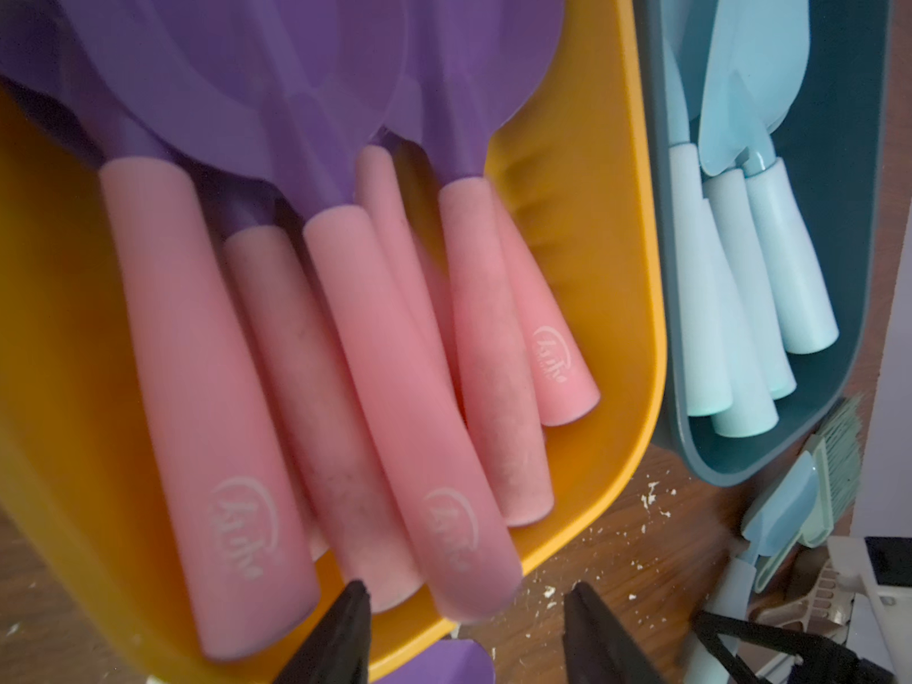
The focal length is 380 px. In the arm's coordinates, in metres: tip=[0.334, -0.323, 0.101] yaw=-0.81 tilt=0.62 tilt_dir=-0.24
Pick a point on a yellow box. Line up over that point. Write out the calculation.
Yellow box: pixel (24, 354)
Spot straight below the gripper: (463, 576)
Offset right in the picture ≈ -0.082 m
Offset up in the picture ≈ 0.053 m
Picture right, in the arm's axes = (cos(yaw), sin(yaw)) = (cos(-0.81), sin(-0.81)) = (0.689, -0.724)
Picture up, in the arm's axes = (-sin(yaw), cos(yaw)) = (0.724, 0.689)
Move = offset right × picture right + offset up × picture up = -0.082 × (0.689, -0.724) + 0.053 × (0.724, 0.689) = (-0.018, 0.096) m
New position = tip + move = (0.334, -0.323) + (-0.018, 0.096) = (0.316, -0.227) m
Length of the move = √((-0.018)² + 0.096²) = 0.098 m
Already lined up (within 0.02 m)? 0.098 ≥ 0.02, so no
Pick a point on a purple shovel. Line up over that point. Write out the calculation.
Purple shovel: pixel (264, 84)
Spot straight below the gripper: (463, 576)
Offset right in the picture ≈ -0.033 m
Offset up in the picture ≈ 0.113 m
Picture right, in the arm's axes = (cos(yaw), sin(yaw)) = (cos(-0.81), sin(-0.81)) = (0.689, -0.724)
Picture up, in the arm's axes = (-sin(yaw), cos(yaw)) = (0.724, 0.689)
Move = offset right × picture right + offset up × picture up = -0.033 × (0.689, -0.724) + 0.113 × (0.724, 0.689) = (0.059, 0.102) m
New position = tip + move = (0.334, -0.323) + (0.059, 0.102) = (0.393, -0.221) m
Length of the move = √(0.059² + 0.102²) = 0.118 m
Already lined up (within 0.02 m)? 0.118 ≥ 0.02, so no
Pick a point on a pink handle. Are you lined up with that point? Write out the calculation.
Pink handle: pixel (157, 250)
Spot straight below the gripper: (463, 576)
Offset right in the picture ≈ -0.057 m
Offset up in the picture ≈ 0.074 m
Picture right, in the arm's axes = (cos(yaw), sin(yaw)) = (cos(-0.81), sin(-0.81)) = (0.689, -0.724)
Picture up, in the arm's axes = (-sin(yaw), cos(yaw)) = (0.724, 0.689)
Move = offset right × picture right + offset up × picture up = -0.057 × (0.689, -0.724) + 0.074 × (0.724, 0.689) = (0.014, 0.092) m
New position = tip + move = (0.334, -0.323) + (0.014, 0.092) = (0.348, -0.231) m
Length of the move = √(0.014² + 0.092²) = 0.093 m
Lined up (within 0.02 m)? 0.093 ≥ 0.02, so no
